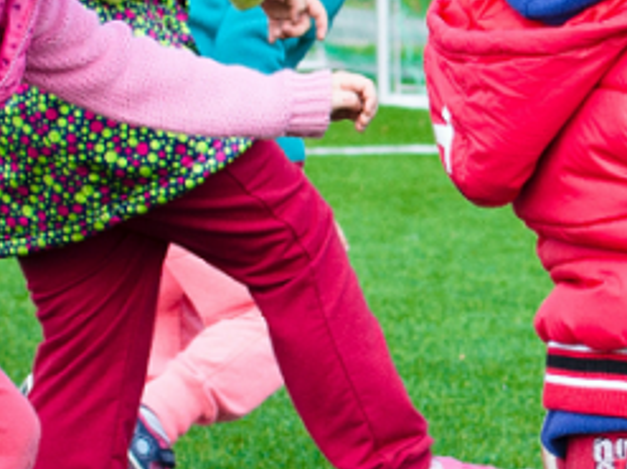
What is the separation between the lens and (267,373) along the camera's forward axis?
157 inches

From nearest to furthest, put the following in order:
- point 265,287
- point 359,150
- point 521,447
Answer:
point 265,287 → point 521,447 → point 359,150

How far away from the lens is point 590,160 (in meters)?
2.14

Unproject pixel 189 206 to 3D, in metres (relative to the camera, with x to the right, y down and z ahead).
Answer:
(-0.23, -0.05, 3.23)

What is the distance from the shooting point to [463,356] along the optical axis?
5486 mm

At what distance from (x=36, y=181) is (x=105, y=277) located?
0.84ft

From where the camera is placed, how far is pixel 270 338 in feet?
12.0

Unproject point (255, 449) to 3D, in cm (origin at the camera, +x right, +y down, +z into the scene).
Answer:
(-15, 56, 457)

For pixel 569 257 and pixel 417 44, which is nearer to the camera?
pixel 569 257

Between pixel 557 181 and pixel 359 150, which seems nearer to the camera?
pixel 557 181

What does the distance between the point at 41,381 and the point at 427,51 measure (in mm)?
1266

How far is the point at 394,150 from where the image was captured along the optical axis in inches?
409

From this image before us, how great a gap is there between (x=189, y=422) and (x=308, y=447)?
0.76m

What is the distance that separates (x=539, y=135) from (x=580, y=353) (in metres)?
0.29

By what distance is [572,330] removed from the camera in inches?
86.5

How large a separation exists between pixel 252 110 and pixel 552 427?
0.93m

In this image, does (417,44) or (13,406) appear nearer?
(13,406)

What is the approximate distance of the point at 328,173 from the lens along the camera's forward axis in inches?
374

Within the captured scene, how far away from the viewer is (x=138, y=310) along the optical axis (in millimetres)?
3404

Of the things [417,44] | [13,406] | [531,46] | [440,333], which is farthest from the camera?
[417,44]

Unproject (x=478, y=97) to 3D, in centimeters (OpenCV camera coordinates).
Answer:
(21, -17, 218)

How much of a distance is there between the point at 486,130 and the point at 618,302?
267mm

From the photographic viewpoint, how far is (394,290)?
6494 mm
